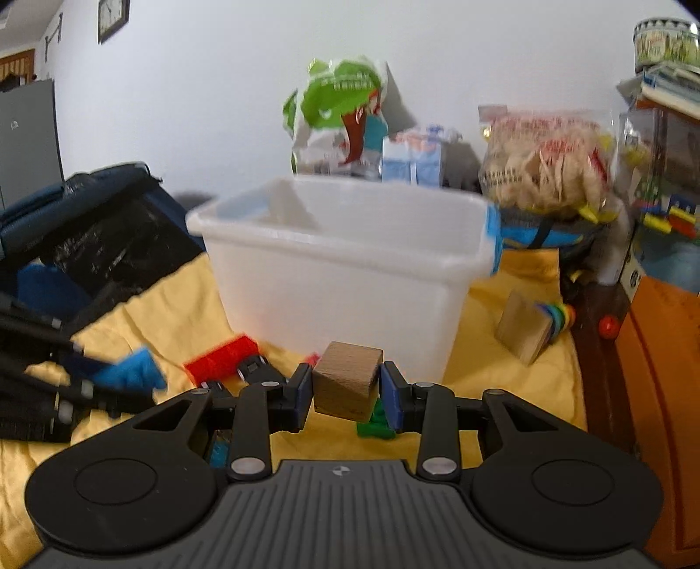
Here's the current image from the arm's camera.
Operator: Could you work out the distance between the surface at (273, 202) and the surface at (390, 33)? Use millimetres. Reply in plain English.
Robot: The actual distance between the surface at (273, 202) and the surface at (390, 33) is close to 492 mm.
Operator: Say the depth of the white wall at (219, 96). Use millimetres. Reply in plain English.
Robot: Measured from the camera, the white wall at (219, 96) is 774 mm away.
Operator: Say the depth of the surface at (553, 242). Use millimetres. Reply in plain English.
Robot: The surface at (553, 242) sits 383 mm from the camera.
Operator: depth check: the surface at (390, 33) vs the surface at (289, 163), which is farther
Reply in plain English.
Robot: Between the surface at (289, 163) and the surface at (390, 33), the one that lies farther from the camera is the surface at (289, 163).
